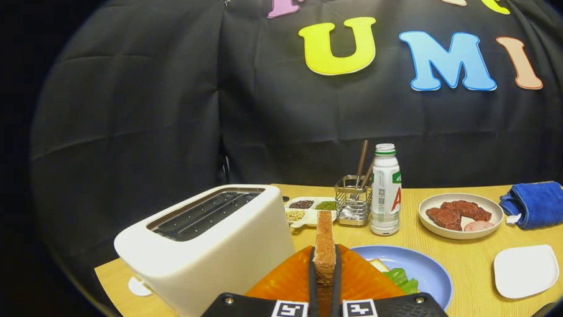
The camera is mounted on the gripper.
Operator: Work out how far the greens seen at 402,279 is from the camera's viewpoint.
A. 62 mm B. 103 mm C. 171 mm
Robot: C
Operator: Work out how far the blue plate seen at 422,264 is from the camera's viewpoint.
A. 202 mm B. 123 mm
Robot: A
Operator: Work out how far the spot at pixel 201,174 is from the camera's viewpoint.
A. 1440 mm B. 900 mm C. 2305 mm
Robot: B
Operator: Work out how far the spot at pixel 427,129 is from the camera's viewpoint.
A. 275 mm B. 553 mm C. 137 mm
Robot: B
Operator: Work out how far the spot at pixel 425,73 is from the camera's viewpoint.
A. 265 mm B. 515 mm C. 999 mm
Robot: B
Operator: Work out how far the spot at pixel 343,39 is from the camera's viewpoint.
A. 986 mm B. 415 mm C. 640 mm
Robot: C
